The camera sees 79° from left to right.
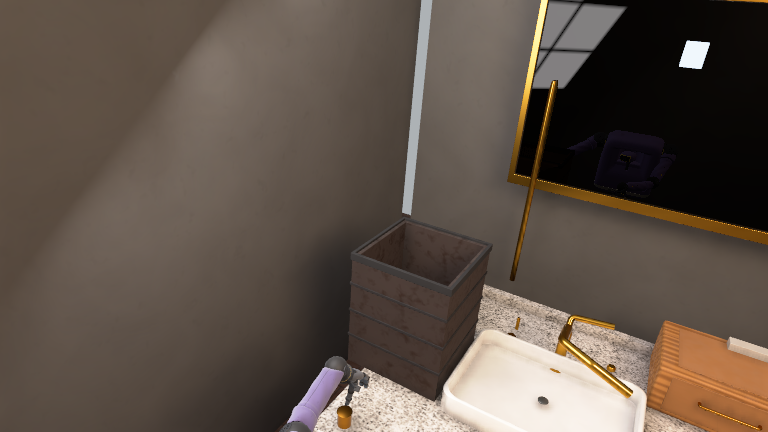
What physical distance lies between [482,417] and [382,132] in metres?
1.662

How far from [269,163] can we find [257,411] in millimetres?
1307

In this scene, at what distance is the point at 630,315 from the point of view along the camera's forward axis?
251.7 cm

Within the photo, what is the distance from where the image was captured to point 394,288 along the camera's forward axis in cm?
168.8

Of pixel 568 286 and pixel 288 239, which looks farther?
pixel 568 286

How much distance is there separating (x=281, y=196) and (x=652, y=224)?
1803 mm

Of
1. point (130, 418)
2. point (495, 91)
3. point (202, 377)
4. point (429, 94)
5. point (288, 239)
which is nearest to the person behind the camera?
point (130, 418)

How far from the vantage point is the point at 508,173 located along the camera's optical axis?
260.9 centimetres

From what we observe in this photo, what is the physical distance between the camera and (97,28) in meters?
1.262

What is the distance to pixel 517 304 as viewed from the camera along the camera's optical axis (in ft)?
7.711

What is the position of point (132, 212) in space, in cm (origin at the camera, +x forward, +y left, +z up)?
(149.8, 80.4, 1.1)

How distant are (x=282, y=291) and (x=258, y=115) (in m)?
0.896

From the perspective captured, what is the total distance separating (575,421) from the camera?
1.715m

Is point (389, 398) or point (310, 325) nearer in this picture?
point (389, 398)

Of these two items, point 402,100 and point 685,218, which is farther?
point 402,100

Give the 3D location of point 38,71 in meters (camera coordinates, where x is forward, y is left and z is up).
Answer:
(1.172, 0.864, 0.361)

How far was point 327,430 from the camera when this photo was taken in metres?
1.625

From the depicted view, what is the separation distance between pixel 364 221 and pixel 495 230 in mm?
782

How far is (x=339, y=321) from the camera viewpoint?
9.557 ft

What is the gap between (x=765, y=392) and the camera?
1.649 meters

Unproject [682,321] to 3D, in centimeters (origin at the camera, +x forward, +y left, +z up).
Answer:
(239.0, -152.3, -53.8)

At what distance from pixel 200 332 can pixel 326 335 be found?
102.8 centimetres

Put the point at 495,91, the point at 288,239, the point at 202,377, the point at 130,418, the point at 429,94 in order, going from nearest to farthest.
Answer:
the point at 130,418
the point at 202,377
the point at 288,239
the point at 495,91
the point at 429,94
